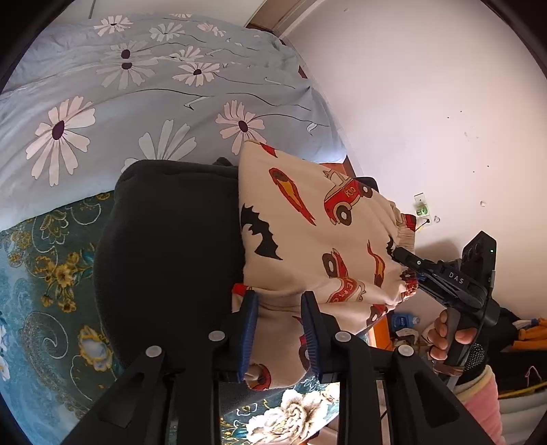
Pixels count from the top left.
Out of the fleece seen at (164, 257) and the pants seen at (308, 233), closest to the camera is the fleece.
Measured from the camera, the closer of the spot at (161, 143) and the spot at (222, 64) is the spot at (161, 143).
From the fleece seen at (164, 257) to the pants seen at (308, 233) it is 11.2 centimeters.
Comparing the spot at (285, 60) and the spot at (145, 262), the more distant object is the spot at (285, 60).
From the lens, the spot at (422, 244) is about 145.8 centimeters away.
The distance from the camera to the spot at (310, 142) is 54.5 centimeters.
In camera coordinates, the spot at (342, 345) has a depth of 7.1 centimeters.
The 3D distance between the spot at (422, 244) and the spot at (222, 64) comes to 181.0 centimeters.
